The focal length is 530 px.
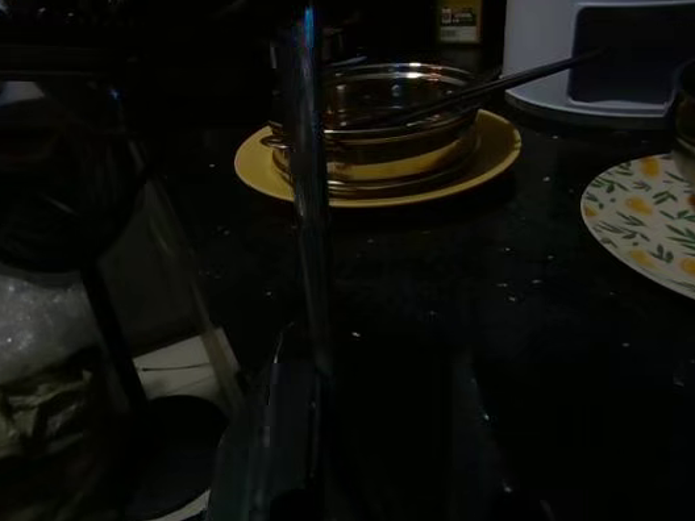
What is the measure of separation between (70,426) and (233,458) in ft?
3.28

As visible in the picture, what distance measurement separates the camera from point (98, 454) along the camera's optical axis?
0.97 meters

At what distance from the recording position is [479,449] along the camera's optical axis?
2.98 inches

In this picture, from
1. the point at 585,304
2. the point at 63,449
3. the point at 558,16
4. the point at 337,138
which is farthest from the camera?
the point at 63,449

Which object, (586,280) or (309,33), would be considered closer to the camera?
(309,33)

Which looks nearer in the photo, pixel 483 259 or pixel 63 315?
pixel 483 259

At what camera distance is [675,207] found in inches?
12.25

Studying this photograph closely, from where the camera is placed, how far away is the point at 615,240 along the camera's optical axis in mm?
287

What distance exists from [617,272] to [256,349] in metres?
0.19

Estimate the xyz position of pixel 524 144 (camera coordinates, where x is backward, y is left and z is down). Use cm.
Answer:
(-42.6, -14.2, -9.4)

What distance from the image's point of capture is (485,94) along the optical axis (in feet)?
1.14

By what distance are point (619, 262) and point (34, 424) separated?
0.92m

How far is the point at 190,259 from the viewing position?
331 millimetres

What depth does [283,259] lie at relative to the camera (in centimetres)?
31.8

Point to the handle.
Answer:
(303, 179)

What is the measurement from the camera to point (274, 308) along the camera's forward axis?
28.1cm

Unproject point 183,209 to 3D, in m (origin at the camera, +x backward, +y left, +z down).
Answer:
(-0.386, 0.121, -0.037)

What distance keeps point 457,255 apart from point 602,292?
0.08m
